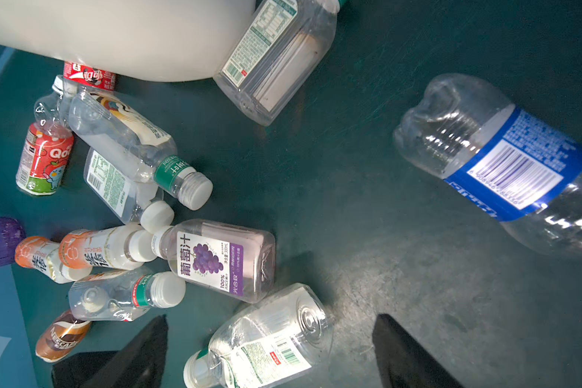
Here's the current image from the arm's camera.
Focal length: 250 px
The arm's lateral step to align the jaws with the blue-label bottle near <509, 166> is 138 mm right.
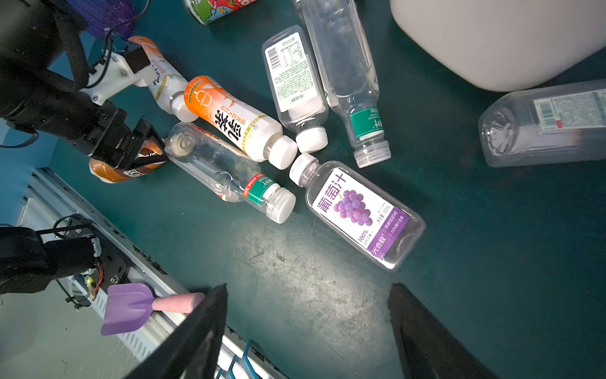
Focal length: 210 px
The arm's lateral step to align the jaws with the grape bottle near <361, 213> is 64 mm right.
